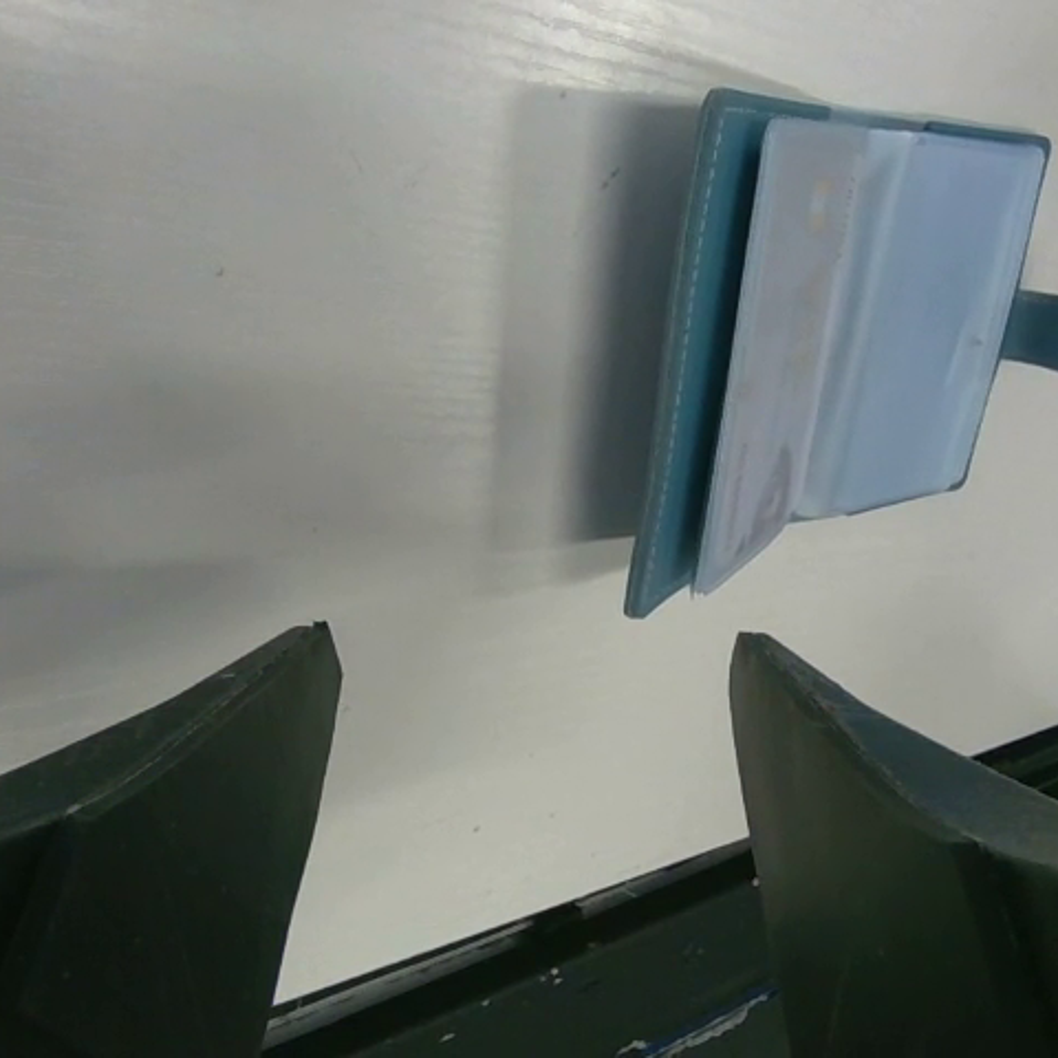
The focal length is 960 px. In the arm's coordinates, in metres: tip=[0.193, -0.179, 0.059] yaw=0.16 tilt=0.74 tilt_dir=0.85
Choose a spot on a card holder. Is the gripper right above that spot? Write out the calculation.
Card holder: at (854, 307)
Where the gripper would land: (387, 524)
Error right in the image ≈ 0.121 m
Error up in the image ≈ 0.030 m
Image right, in the arm's axes = (cos(yaw), sin(yaw)) = (cos(0.16), sin(0.16)) = (0.987, 0.159)
Image up, in the arm's axes = (-sin(yaw), cos(yaw)) = (-0.159, 0.987)
Move = error right · image right + error up · image up = 0.121 · (0.987, 0.159) + 0.030 · (-0.159, 0.987) = (0.115, 0.049) m
Target = tip + move = (0.193, -0.179) + (0.115, 0.049) = (0.308, -0.130) m
Distance to move = √(0.115² + 0.049²) = 0.125 m
Lined up (within 0.02 m)? 0.125 ≥ 0.02, so no
